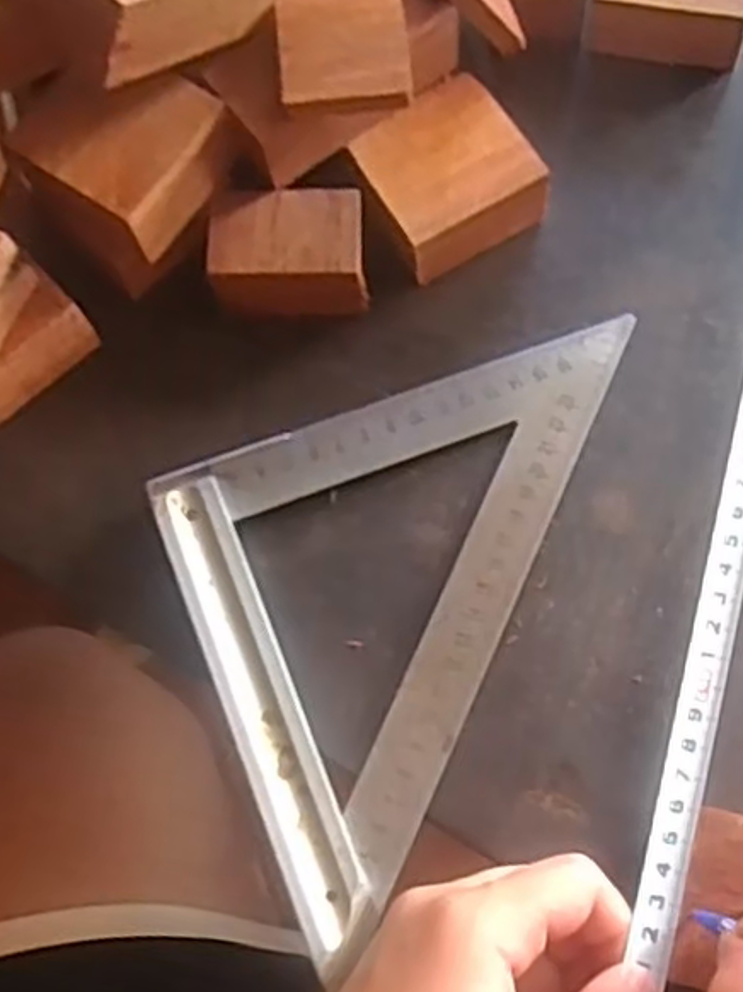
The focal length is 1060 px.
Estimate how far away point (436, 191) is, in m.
0.389
